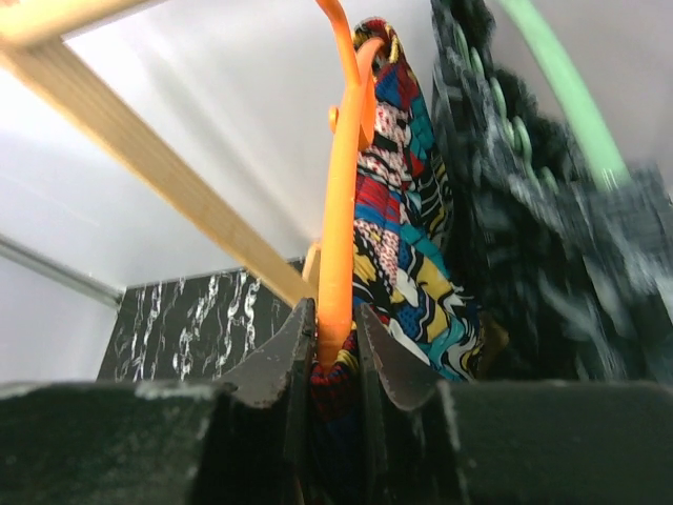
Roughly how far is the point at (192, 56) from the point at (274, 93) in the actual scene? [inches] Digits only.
3.8
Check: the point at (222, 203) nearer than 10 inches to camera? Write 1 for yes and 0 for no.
0
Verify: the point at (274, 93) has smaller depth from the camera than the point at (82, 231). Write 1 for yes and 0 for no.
1
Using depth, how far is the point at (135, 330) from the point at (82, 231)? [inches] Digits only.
10.2
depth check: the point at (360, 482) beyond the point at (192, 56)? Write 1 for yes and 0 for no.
0
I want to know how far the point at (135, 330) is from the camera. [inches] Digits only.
36.3
